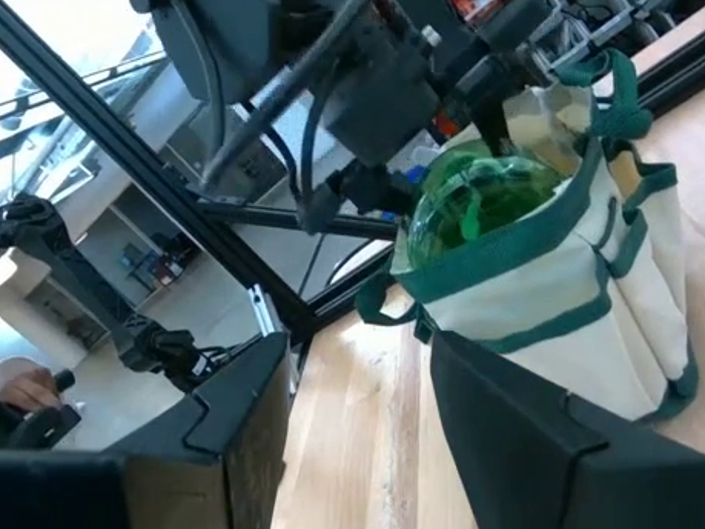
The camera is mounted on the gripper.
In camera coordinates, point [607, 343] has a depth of 241 millimeters.
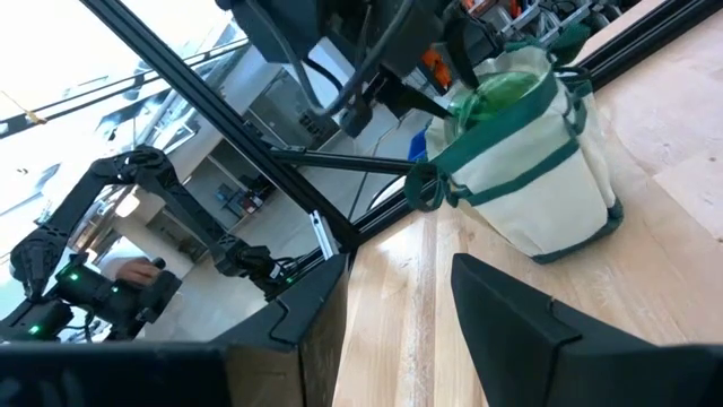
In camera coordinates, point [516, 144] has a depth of 245 millimeters.
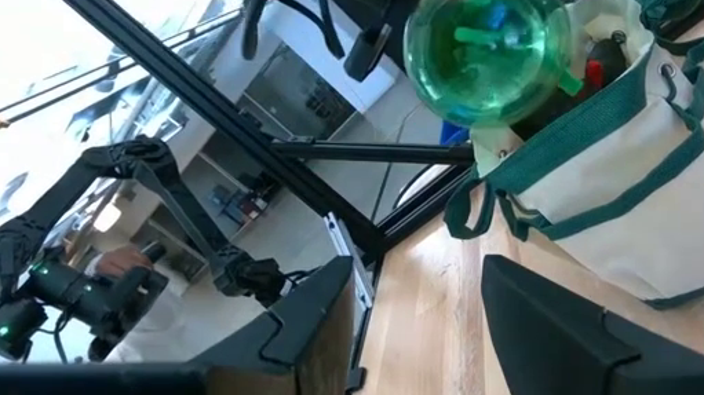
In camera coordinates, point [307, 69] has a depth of 4798 millimeters.
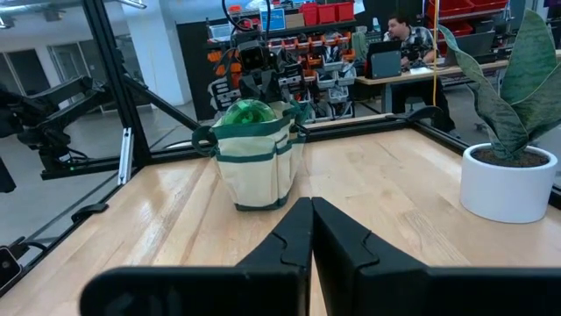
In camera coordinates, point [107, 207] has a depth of 553 millimeters.
